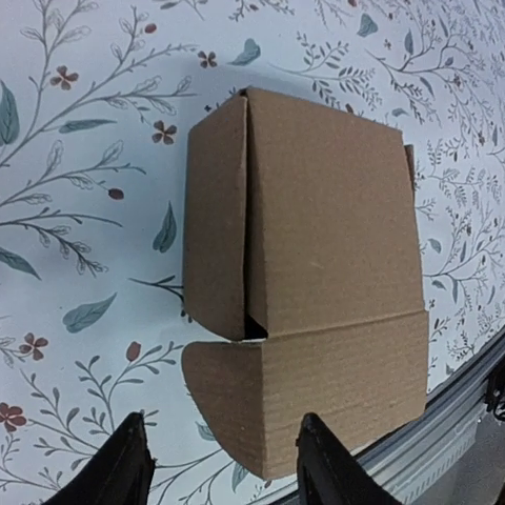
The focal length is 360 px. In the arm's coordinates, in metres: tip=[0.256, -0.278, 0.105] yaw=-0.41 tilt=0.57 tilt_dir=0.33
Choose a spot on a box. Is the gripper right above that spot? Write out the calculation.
Box: at (301, 263)
Spot straight below the gripper: (141, 332)
Offset right in the picture ~ 0.046 m
Offset up in the picture ~ 0.043 m
Picture right, in the arm's axes = (cos(yaw), sin(yaw)) = (cos(-0.41), sin(-0.41)) = (0.917, -0.399)
Picture up, in the arm's axes = (-sin(yaw), cos(yaw)) = (0.399, 0.917)
Move = offset right * picture right + offset up * picture up = 0.046 * (0.917, -0.399) + 0.043 * (0.399, 0.917) = (0.059, 0.021) m
New position = tip + move = (0.256, -0.278) + (0.059, 0.021) = (0.315, -0.257) m
Distance to move = sqrt(0.059**2 + 0.021**2) = 0.063 m
Lined up (within 0.02 m)? 0.063 >= 0.02, so no
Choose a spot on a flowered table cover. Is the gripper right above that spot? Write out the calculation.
Flowered table cover: at (43, 115)
Spot straight below the gripper: (141, 332)
Offset right in the picture ~ -0.052 m
Offset up in the picture ~ 0.115 m
Picture right, in the arm's axes = (cos(yaw), sin(yaw)) = (cos(-0.41), sin(-0.41)) = (0.917, -0.399)
Picture up, in the arm's axes = (-sin(yaw), cos(yaw)) = (0.399, 0.917)
Move = offset right * picture right + offset up * picture up = -0.052 * (0.917, -0.399) + 0.115 * (0.399, 0.917) = (-0.002, 0.126) m
New position = tip + move = (0.256, -0.278) + (-0.002, 0.126) = (0.254, -0.152) m
Distance to move = sqrt((-0.002)**2 + 0.126**2) = 0.126 m
Lined up (within 0.02 m)? 0.126 >= 0.02, so no
